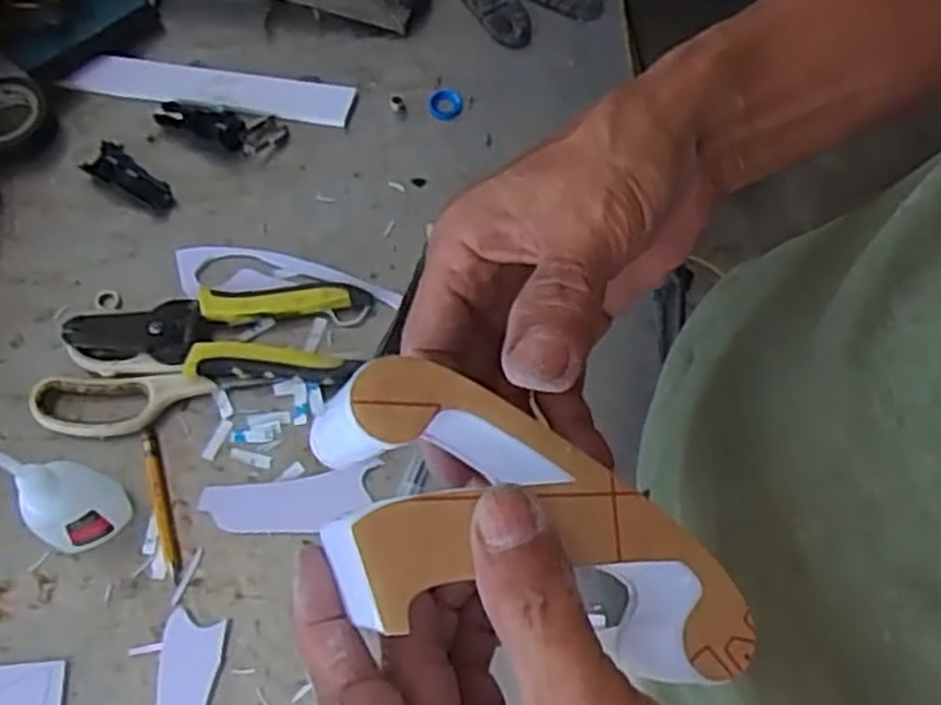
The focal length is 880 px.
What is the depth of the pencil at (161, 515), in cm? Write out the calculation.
Edges: (146, 430), (175, 580)
Physical span parallel to the image plane: about 8.4 cm
Apparent span = sqrt((175 - 146)^2 + (580 - 430)^2) = 153 px
Depth = focal length * physical span / apparent span = 880 * 8.4 / 153 = 48.3 cm
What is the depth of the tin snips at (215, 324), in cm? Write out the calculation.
Edges: (61, 324), (360, 324)
Physical span parallel to the image plane: about 17.7 cm
Apparent span = 360 - 61 = 299 px
Depth = focal length * physical span / apparent span = 880 * 17.7 / 299 = 52.1 cm
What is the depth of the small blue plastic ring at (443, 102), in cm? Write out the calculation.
Edges: (428, 104), (463, 104)
Physical span parallel to the image plane: about 2.4 cm
Apparent span = 463 - 428 = 35 px
Depth = focal length * physical span / apparent span = 880 * 2.4 / 35 = 60.3 cm
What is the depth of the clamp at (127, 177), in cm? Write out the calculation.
Edges: (100, 146), (176, 205)
Physical span parallel to the image plane: about 6.3 cm
Apparent span = sqrt((176 - 100)^2 + (205 - 146)^2) = 96 px
Depth = focal length * physical span / apparent span = 880 * 6.3 / 96 = 57.8 cm
